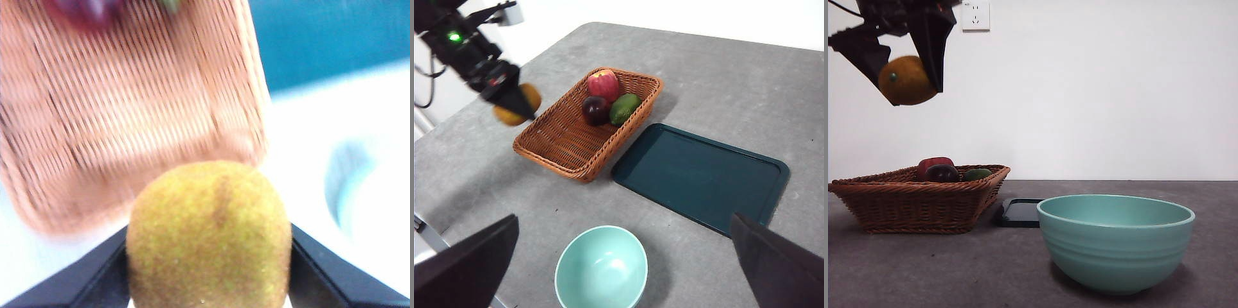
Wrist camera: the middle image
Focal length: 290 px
How much length does the flat dark teal tray at x=701, y=178 have?
[A] 12.8 cm
[B] 27.2 cm
Answer:
B
Of the flat dark teal tray at x=701, y=178 and the green fruit at x=624, y=108, which sits deeper in the scene?
[A] the green fruit
[B] the flat dark teal tray
Answer:
A
Camera distance of the dark fruit at x=597, y=110?
[A] 58.0 cm
[B] 127.2 cm
[C] 26.5 cm
[D] 12.1 cm
Answer:
A
I want to know how far the apple at x=604, y=85 is from the camera.
[A] 61.4 cm
[B] 14.6 cm
[C] 30.0 cm
Answer:
A
